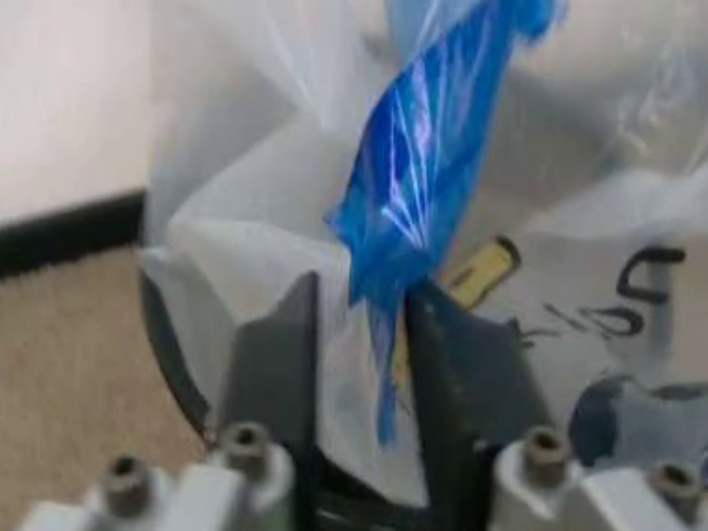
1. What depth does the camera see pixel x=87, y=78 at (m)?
0.511 metres
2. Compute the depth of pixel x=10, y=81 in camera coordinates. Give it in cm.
49.0 centimetres
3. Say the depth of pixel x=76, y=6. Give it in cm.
47.7 centimetres
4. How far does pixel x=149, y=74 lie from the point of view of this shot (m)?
0.528 metres
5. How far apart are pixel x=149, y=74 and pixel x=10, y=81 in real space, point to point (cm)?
11.5 centimetres
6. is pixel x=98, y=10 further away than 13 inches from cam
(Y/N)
Y
